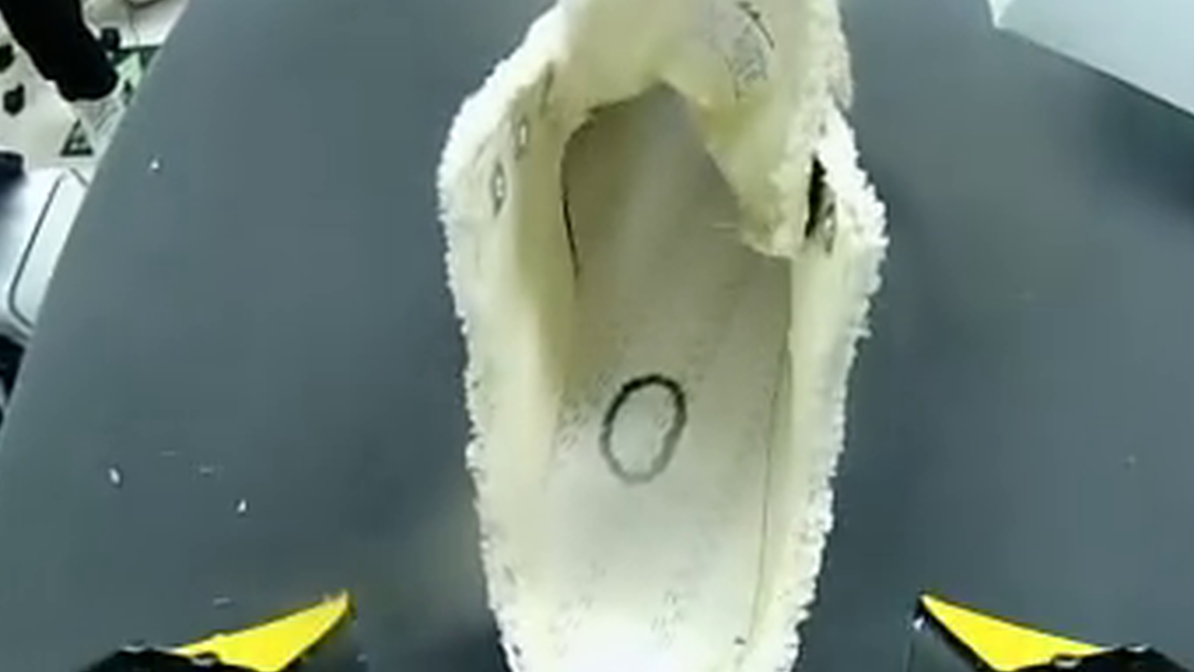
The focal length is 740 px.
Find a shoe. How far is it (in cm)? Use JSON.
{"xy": [663, 222], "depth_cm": 23.5}
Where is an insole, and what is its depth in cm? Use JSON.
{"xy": [642, 575], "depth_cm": 19.2}
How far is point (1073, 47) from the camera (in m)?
0.301
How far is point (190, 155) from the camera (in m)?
0.241
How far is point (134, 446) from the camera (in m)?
0.199
